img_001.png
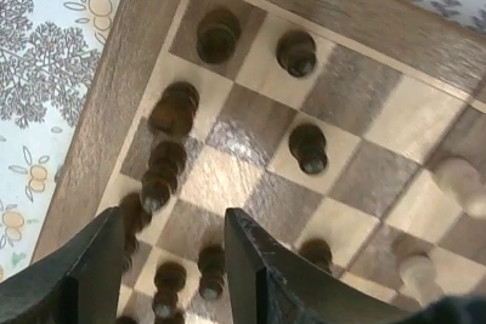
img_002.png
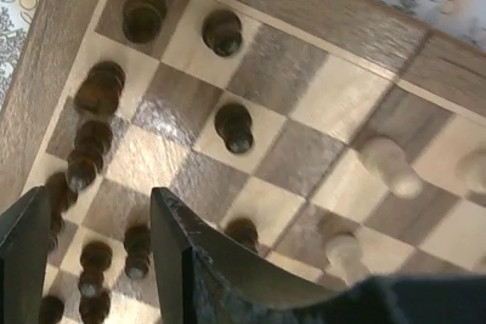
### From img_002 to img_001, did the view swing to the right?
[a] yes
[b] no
b

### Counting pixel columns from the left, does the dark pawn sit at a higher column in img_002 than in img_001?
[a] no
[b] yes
a

